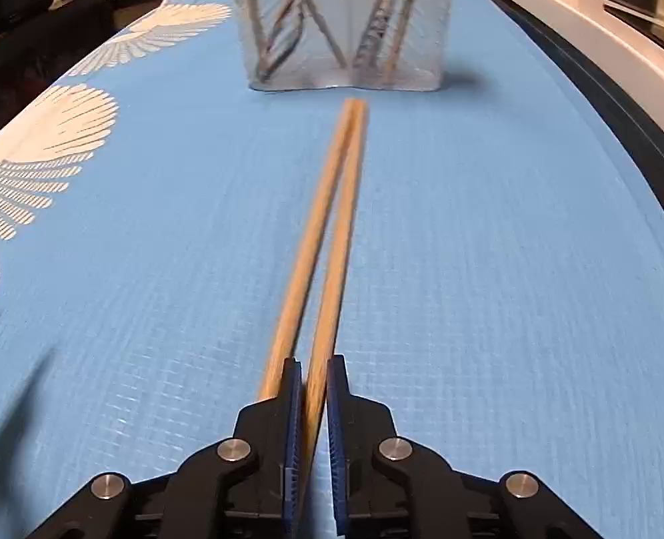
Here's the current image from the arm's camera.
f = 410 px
Between the spot at <387, 489> and the spot at <589, 210>, the one that comes first in depth is the spot at <387, 489>.
Measured in 3D, the distance from the spot at <178, 448> to the spot at <642, 200> is 0.25 m.
The depth of the spot at <323, 252> is 0.16 m.
Of the spot at <642, 200> and the spot at <110, 440>, the more remote from the camera is the spot at <642, 200>.
The estimated depth of the spot at <295, 421> from the camera is 0.09 m.
The depth of the spot at <178, 448> is 0.11 m.
